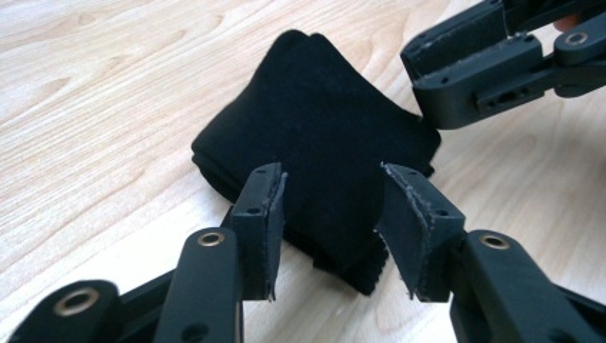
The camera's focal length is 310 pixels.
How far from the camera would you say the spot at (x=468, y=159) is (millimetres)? 175
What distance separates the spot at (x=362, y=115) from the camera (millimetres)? 141
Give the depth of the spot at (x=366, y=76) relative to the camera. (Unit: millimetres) 211
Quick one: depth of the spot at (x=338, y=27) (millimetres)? 244
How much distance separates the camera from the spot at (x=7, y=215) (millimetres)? 139
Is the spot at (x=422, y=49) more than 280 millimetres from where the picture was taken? No
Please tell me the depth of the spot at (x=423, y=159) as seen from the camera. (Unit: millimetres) 135
